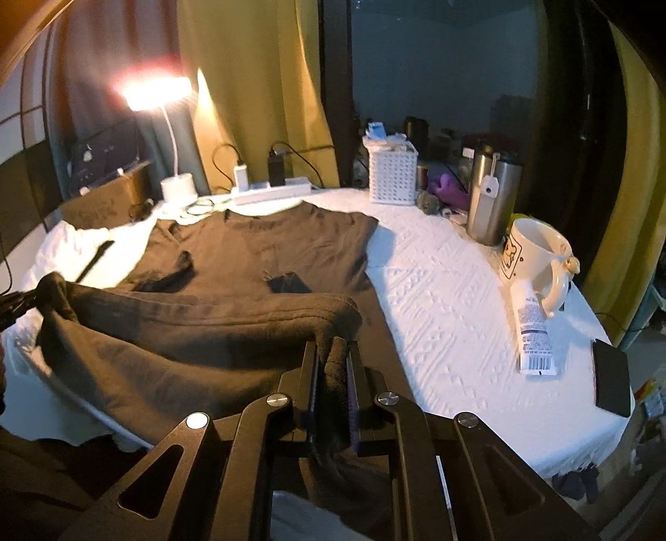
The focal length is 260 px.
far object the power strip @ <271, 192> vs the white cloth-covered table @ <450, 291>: the power strip
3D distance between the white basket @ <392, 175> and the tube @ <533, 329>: 38.2 cm
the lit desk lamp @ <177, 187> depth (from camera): 55.5 cm
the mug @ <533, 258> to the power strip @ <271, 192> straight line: 52.4 cm
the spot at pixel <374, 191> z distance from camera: 49.9 cm
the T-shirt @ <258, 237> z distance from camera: 41.3 cm
